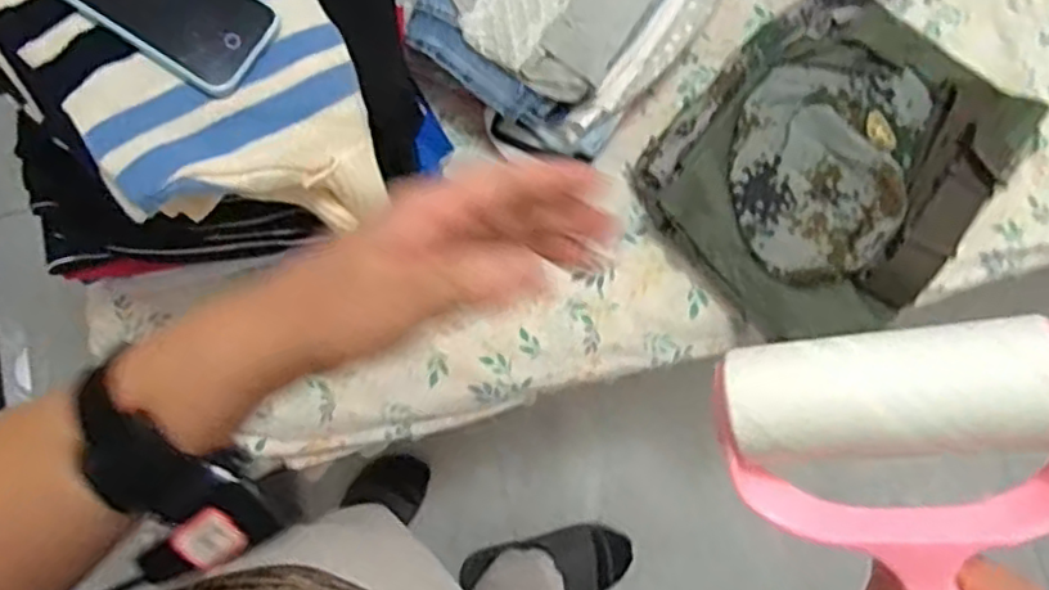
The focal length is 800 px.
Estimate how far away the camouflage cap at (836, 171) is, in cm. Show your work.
Endpoints: (861, 45), (785, 279)
Real size ~ 25.4 cm
Apparent size = sqrt((861 - 785)**2 + (279 - 45)**2) = 246 px
Distance from the camera = focal length * real size / apparent size = 800 * 25.4 / 246 = 82.6 cm
